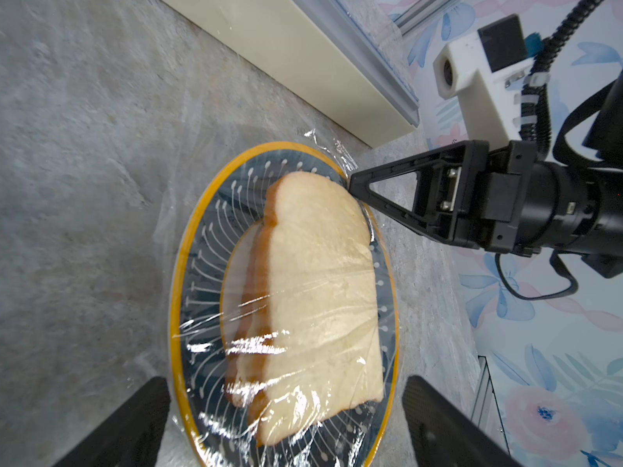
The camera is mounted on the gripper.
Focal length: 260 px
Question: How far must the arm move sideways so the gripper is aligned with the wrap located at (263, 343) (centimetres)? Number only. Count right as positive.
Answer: -1.1

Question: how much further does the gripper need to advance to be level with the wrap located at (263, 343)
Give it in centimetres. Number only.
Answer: 2.2

